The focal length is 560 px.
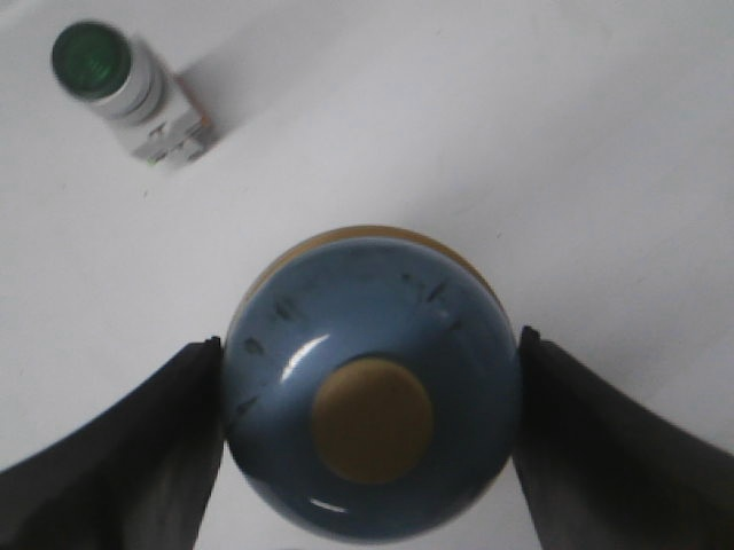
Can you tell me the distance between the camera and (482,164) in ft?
0.857

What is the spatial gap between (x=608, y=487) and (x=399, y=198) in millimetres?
190

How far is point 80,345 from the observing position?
0.848ft

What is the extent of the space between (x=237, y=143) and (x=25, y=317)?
0.412 feet

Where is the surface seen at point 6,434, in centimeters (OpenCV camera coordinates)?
(-16.2, 8.3, 25.4)

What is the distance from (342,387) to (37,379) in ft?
0.740

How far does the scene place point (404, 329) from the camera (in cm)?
9.2

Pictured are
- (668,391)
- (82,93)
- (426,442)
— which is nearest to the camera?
(426,442)

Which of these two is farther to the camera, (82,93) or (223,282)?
(223,282)

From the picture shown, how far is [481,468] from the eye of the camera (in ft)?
0.315

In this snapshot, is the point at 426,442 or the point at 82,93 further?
the point at 82,93

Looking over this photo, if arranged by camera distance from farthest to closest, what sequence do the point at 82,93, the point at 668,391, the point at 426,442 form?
the point at 668,391
the point at 82,93
the point at 426,442

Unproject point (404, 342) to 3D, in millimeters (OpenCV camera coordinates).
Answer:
(6, 15, 91)

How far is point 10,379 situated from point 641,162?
0.304 metres

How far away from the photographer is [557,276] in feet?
0.839

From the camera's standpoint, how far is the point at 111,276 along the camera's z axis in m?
0.262

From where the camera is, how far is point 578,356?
9.94 inches

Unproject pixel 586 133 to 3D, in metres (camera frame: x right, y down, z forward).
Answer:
(0.101, -0.054, 0.261)

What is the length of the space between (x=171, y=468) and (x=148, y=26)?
0.789 feet

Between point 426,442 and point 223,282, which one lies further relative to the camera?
point 223,282

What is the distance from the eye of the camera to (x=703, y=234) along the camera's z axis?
0.842ft

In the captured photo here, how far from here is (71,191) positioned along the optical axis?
0.265 m

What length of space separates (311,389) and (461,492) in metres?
0.031
